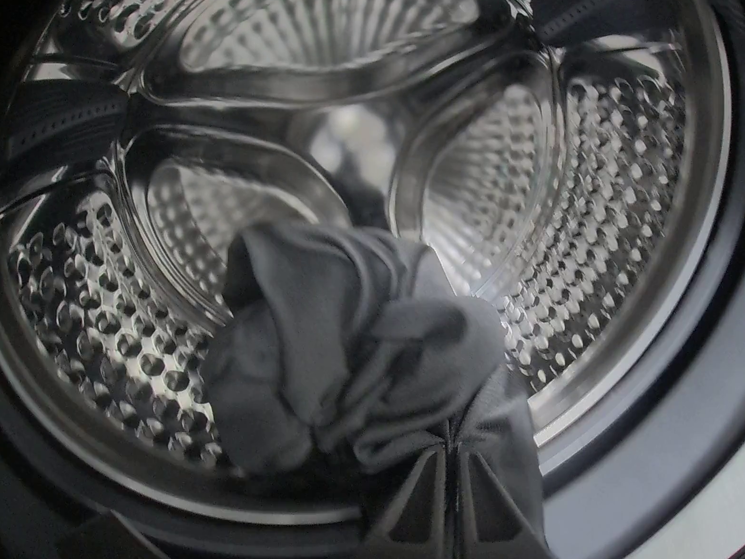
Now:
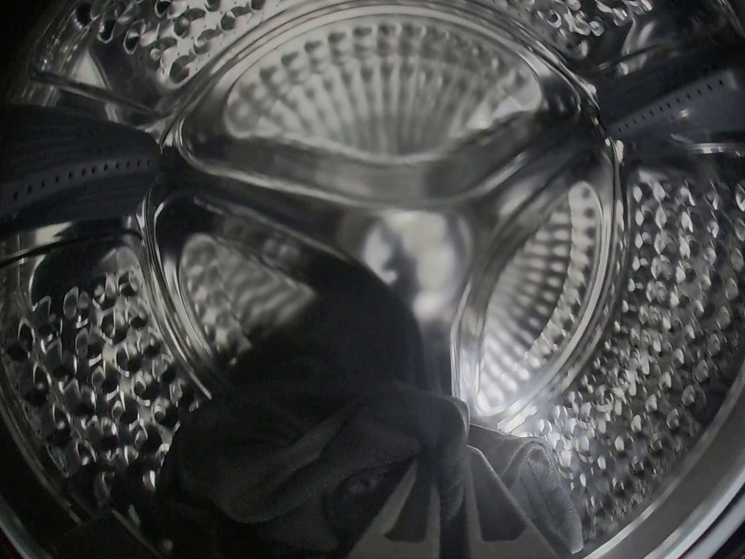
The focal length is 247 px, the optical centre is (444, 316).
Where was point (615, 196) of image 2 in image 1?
[556, 96]
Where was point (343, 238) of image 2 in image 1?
[293, 138]
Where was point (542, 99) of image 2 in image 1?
[477, 10]
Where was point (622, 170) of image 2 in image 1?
[563, 72]
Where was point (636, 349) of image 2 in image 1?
[578, 237]
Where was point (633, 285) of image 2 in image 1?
[575, 179]
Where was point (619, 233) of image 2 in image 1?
[561, 131]
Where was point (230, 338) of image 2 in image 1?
[198, 251]
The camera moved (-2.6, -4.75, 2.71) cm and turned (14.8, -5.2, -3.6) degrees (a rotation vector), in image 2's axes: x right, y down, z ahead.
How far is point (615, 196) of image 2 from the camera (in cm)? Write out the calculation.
Match in image 1: (556, 96)
Lens distortion: too large to triangulate
Estimated depth: about 21.7 cm
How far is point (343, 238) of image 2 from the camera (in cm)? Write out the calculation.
Match in image 1: (293, 138)
Lens distortion: too large to triangulate
Estimated depth: about 16.4 cm
